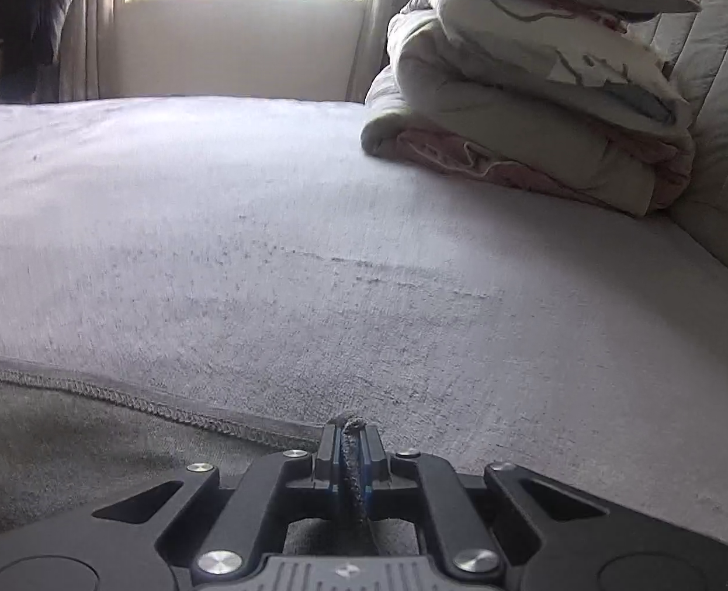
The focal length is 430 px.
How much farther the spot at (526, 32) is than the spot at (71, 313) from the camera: 24.3 cm.
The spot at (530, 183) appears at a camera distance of 57.5 cm.
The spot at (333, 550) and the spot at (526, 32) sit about 57.6 cm from each other.
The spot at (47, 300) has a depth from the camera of 21.6 cm.
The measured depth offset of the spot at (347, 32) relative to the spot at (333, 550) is 183.1 cm.
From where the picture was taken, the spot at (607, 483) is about 15.8 cm away.
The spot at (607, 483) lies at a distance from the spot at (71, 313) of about 29.1 cm.
